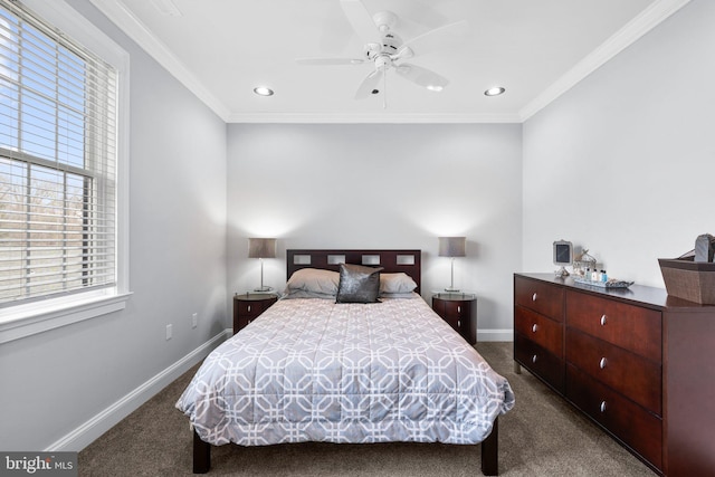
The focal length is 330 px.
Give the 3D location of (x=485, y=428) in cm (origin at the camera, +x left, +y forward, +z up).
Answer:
(-64, 163, -95)

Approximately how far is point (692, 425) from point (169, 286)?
3401mm

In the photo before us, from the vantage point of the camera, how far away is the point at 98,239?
2041 mm

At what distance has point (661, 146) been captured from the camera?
2117 mm

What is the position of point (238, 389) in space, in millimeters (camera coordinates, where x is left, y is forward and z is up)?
(605, 1657, -766)

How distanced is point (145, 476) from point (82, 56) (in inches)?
93.8

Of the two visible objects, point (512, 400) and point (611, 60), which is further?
point (611, 60)

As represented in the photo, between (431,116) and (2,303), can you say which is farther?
(431,116)

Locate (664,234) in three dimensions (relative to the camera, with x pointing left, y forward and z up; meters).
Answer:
(-1.98, 2.10, 0.03)

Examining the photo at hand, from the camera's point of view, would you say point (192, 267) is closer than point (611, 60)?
No

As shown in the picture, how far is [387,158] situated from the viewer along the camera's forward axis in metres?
3.95

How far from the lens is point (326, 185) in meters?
3.95

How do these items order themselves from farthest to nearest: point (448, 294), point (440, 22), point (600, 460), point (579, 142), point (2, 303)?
point (448, 294) > point (579, 142) > point (440, 22) > point (600, 460) > point (2, 303)

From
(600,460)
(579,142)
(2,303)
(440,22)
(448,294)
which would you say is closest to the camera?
(2,303)

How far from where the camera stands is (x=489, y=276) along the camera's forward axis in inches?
155

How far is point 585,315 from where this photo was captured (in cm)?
210

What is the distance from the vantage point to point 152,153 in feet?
8.27

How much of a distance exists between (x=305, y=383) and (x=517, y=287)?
2157mm

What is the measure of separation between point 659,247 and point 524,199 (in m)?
1.82

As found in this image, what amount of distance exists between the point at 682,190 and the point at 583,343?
1104 millimetres

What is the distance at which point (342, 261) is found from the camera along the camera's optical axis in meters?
3.92

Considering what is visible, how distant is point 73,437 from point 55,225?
1.18 m

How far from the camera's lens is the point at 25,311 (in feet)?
5.27
